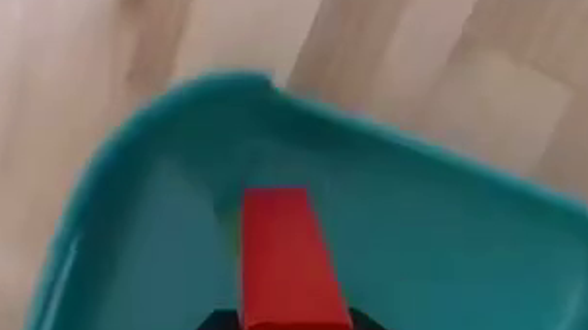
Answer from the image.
Prompt: Estimate how far from the lens the surface at (334, 247) is. Roughly is fine.
Response: Measured from the camera, the surface at (334, 247) is 222 mm away.

Prompt: Are the camera and the surface at (548, 164) less than 100 mm apart? (yes/no)
Response: no

Prompt: Which is further into the scene, the surface at (311, 101) or the surface at (548, 282)?
Response: Of the surface at (311, 101) and the surface at (548, 282), the camera is farther from the surface at (548, 282).

Prompt: What distance separates the surface at (218, 158) from the camera? Roughly is fine.
Response: The scene depth at the surface at (218, 158) is 205 mm.

Prompt: Distance, the surface at (218, 158) to the surface at (449, 136)? Roughly is fine.
Response: The real-world distance between the surface at (218, 158) and the surface at (449, 136) is approximately 80 mm.

Prompt: What is the distance between the camera and the surface at (449, 136)? Roughly is fine.
Response: In this image, the depth of the surface at (449, 136) is roughly 225 mm.

Prompt: How far away from the viewer does the surface at (389, 24) sit? Roughly is fine.
Response: Along the camera's viewing axis, the surface at (389, 24) is 211 mm out.

